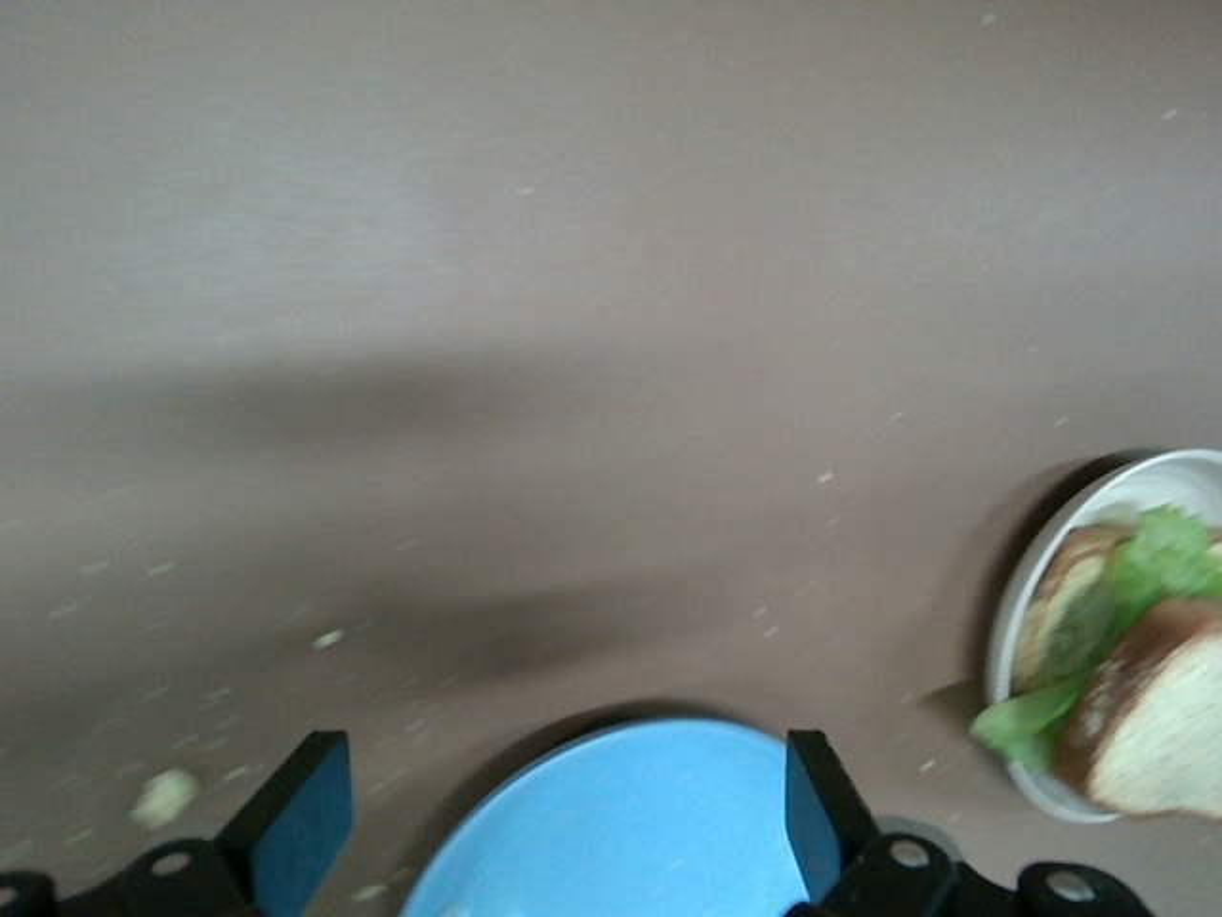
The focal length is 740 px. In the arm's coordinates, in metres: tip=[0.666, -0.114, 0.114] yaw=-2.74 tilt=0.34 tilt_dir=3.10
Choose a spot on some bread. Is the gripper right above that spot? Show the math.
Bread: at (1138, 746)
Going straight down, the gripper lands at: (489, 562)
Gap right in the picture ≈ 0.265 m
Gap up in the picture ≈ -0.096 m
Picture right, in the arm's axes = (cos(yaw), sin(yaw)) = (cos(-2.74), sin(-2.74)) = (-0.920, -0.391)
Picture up, in the arm's axes = (-sin(yaw), cos(yaw)) = (0.391, -0.920)
Move = gap right × picture right + gap up × picture up = 0.265 × (-0.920, -0.391) + (-0.096) × (0.391, -0.920) = (-0.281, -0.015) m
New position = tip + move = (0.666, -0.114) + (-0.281, -0.015) = (0.385, -0.129) m
Length of the move = √((-0.281)² + (-0.015)²) = 0.281 m
Lined up (within 0.02 m)? 0.281 ≥ 0.02, so no
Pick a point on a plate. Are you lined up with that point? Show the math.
Plate: at (1186, 478)
Going straight down, the gripper lands at: (489, 562)
Gap right in the picture ≈ 0.353 m
Gap up in the picture ≈ 0.001 m
Picture right, in the arm's axes = (cos(yaw), sin(yaw)) = (cos(-2.74), sin(-2.74)) = (-0.920, -0.391)
Picture up, in the arm's axes = (-sin(yaw), cos(yaw)) = (0.391, -0.920)
Move = gap right × picture right + gap up × picture up = 0.353 × (-0.920, -0.391) + 0.001 × (0.391, -0.920) = (-0.324, -0.139) m
New position = tip + move = (0.666, -0.114) + (-0.324, -0.139) = (0.342, -0.253) m
Length of the move = √((-0.324)² + (-0.139)²) = 0.353 m
Lined up (within 0.02 m)? 0.353 ≥ 0.02, so no
